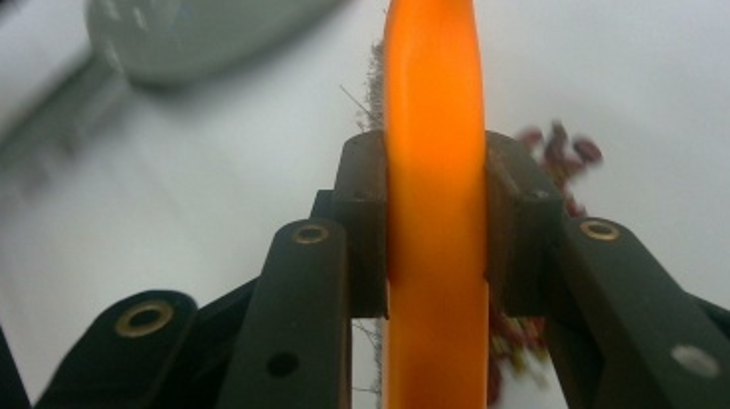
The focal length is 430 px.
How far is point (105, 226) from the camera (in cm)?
26.8
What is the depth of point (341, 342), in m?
0.050
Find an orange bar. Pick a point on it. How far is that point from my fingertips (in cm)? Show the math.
Where the fingertips would meet: at (431, 196), depth ≈ 11.2 cm
Orange bar: at (436, 327), depth ≈ 8.2 cm
Forward = object depth − fingertip depth = 8.2 − 11.2 = -3.0 cm
Right of the fingertips ≈ -0.1 cm
Down from the fingertips ≈ 2.3 cm
Total distance = √(forward² + right² + down²) = √((-3.0)² + (-0.1)² + 2.3²) = 3.8 cm
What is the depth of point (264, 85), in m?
0.272
